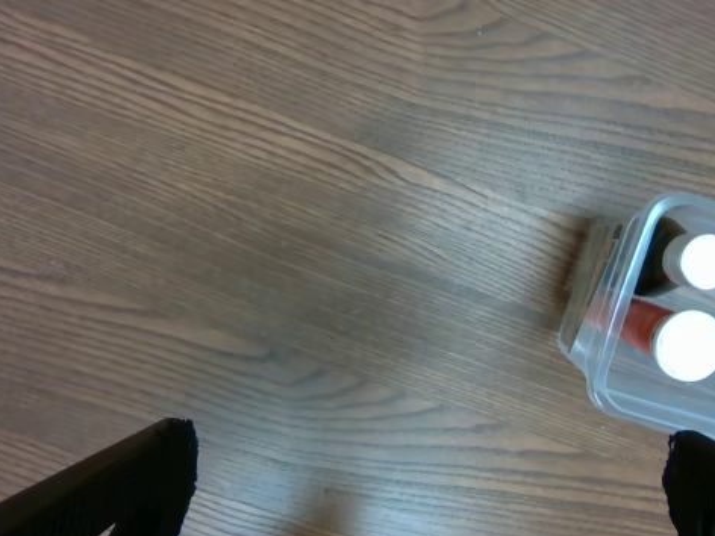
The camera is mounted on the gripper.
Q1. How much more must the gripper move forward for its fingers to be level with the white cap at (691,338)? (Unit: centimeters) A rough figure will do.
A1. 12cm

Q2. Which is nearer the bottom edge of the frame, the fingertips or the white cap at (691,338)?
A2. the fingertips

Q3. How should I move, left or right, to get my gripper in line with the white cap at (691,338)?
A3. right

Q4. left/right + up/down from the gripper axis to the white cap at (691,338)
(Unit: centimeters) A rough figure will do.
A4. right 12cm, then down 6cm

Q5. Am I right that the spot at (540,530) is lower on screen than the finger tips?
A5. yes

